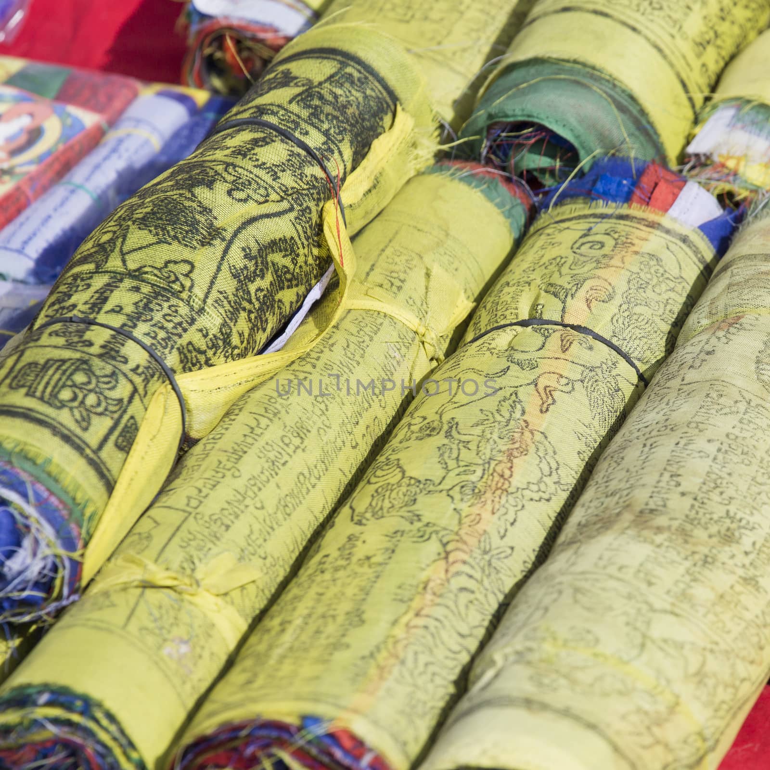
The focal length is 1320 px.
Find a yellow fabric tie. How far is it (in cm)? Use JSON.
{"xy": [187, 585], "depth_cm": 47.7}
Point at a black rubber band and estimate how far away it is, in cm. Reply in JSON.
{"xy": [574, 329], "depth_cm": 55.8}
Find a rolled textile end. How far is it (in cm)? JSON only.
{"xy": [558, 121], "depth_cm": 62.1}
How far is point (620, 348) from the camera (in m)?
0.557
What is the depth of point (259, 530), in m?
0.503
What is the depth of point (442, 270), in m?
0.603
